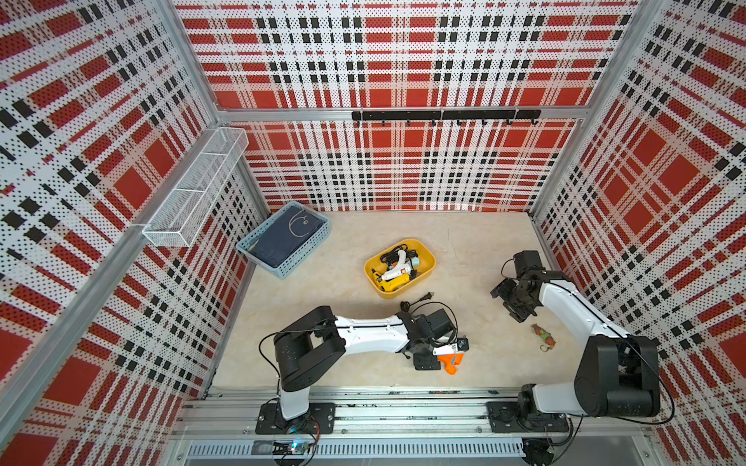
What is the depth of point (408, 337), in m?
0.591
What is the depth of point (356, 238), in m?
1.156
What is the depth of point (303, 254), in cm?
106.2
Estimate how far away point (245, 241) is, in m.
1.052
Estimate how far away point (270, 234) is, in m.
1.096
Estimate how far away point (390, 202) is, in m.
1.274
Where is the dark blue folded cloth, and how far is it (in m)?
(295, 224), 1.093 m
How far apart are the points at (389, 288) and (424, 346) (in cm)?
34.1
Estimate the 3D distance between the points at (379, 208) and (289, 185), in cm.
39.7
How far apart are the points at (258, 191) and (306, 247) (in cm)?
35.4
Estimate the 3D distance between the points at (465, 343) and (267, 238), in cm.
80.4
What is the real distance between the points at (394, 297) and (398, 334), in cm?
39.6
